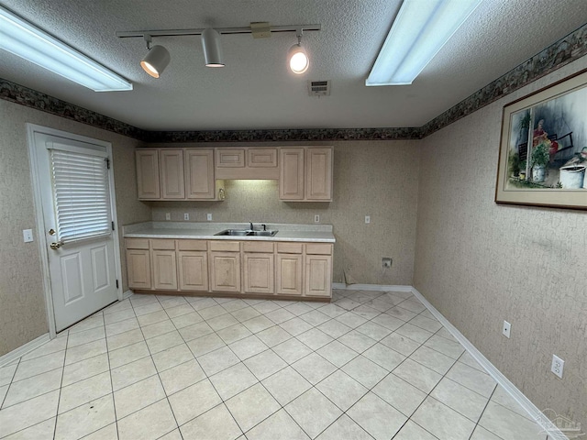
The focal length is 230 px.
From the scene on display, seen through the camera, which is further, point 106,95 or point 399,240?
point 399,240

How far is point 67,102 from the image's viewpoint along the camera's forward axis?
2.50 metres

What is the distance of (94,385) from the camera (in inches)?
70.3

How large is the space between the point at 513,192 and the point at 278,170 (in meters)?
2.54

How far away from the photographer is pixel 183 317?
280cm

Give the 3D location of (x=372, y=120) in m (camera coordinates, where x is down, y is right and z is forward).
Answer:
(-1.32, 1.06, 3.06)

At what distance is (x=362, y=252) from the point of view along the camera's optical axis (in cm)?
362

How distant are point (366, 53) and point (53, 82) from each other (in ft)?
8.77

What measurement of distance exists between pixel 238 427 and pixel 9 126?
3129mm

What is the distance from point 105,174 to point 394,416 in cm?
395

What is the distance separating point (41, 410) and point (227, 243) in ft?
6.82

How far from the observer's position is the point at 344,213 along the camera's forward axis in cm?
360

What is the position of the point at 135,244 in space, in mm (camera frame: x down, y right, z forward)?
(351, -2283, 3314)

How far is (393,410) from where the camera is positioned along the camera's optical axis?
5.24 ft

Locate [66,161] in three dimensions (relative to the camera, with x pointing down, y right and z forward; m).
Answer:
(-0.64, -2.49, 2.52)

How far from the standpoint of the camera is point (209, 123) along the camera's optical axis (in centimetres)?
321

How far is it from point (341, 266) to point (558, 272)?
2.42 metres

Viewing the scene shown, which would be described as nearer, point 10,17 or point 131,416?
point 10,17

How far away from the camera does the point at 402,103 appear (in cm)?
244

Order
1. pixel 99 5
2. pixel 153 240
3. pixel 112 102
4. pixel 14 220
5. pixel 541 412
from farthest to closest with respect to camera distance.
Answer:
pixel 153 240 → pixel 112 102 → pixel 14 220 → pixel 541 412 → pixel 99 5

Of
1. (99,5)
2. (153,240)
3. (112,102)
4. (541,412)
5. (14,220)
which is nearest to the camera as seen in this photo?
(99,5)

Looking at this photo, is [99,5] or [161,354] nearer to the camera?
[99,5]

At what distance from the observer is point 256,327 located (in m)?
2.58
